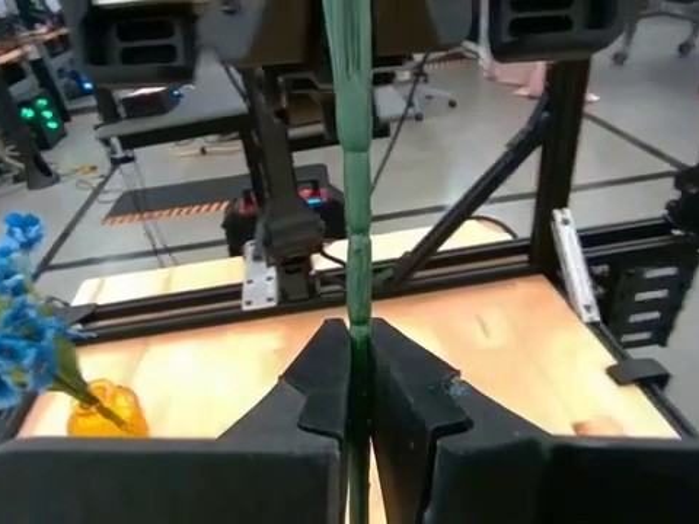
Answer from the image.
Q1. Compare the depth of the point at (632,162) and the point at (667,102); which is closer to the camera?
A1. the point at (632,162)

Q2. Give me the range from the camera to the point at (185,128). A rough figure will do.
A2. around 1.1 m

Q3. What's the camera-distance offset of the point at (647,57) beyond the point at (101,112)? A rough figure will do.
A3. around 3.3 m

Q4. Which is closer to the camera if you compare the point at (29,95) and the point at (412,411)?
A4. the point at (412,411)

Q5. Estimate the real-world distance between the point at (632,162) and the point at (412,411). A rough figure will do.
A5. around 3.3 m

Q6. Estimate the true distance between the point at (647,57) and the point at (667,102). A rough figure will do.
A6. around 1.2 m

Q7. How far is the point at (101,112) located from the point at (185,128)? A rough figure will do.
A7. around 0.2 m

